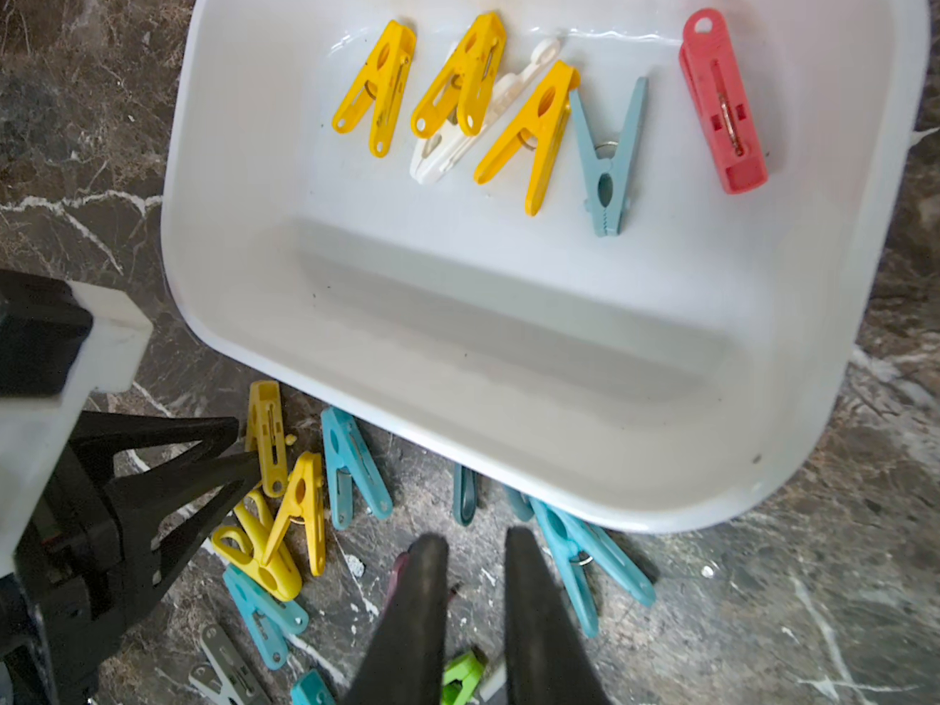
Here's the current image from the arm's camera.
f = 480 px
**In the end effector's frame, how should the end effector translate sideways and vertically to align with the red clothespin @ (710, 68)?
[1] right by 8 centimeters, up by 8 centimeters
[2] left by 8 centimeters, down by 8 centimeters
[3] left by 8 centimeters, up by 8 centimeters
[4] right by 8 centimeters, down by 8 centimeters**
[1]

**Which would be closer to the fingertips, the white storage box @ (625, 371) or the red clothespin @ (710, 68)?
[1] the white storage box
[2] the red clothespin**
[1]

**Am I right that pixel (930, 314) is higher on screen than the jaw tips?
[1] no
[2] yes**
[2]

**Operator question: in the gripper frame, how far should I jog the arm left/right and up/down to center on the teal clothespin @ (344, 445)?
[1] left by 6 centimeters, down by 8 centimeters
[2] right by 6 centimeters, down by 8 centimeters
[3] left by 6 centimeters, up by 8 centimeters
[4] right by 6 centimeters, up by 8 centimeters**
[1]

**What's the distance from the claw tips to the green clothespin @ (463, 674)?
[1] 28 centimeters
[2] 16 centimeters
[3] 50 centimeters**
[2]

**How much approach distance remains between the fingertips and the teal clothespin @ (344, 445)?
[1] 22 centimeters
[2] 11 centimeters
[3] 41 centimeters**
[2]

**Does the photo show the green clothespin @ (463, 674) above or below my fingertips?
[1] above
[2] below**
[2]

